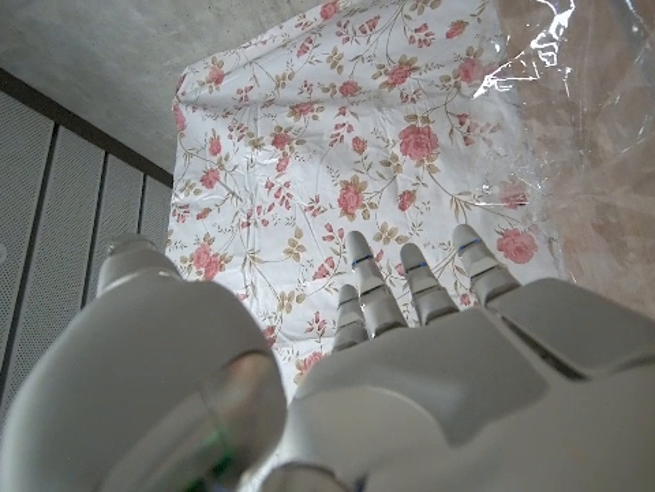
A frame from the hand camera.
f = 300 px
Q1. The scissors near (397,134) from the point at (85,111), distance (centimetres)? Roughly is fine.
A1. not in this picture

Q2. Could you check if the floral curtain near (340,151) is closer to the camera than 200 centimeters?
A2. yes

